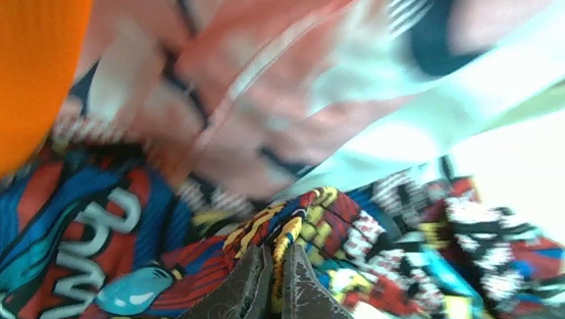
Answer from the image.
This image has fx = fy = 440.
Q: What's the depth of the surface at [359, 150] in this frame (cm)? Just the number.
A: 22.6
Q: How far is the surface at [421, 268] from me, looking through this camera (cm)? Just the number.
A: 23.5
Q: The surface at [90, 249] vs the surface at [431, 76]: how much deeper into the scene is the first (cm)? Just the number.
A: 6.9
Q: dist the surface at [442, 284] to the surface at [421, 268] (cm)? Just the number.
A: 1.4
